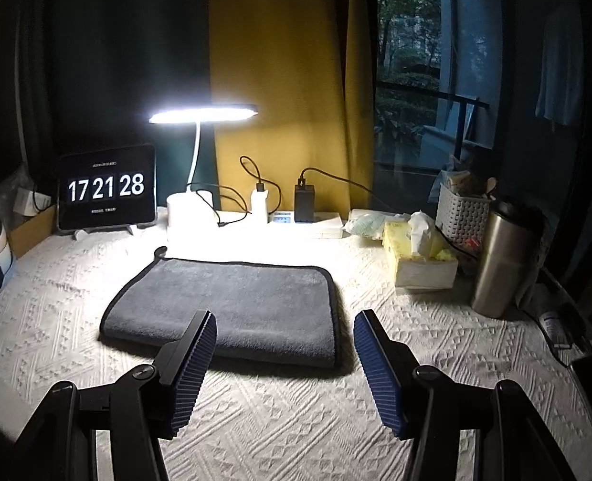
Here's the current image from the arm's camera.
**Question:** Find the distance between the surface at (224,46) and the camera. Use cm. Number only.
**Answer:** 45.7

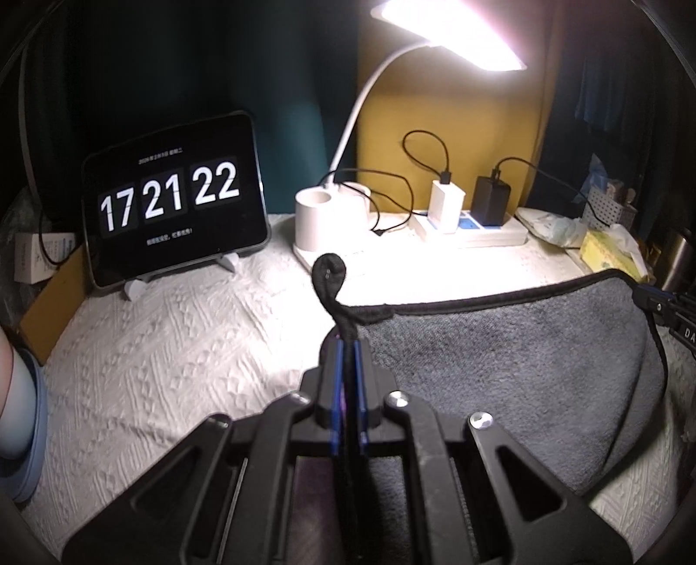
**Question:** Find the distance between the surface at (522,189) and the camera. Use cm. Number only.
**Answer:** 36.3

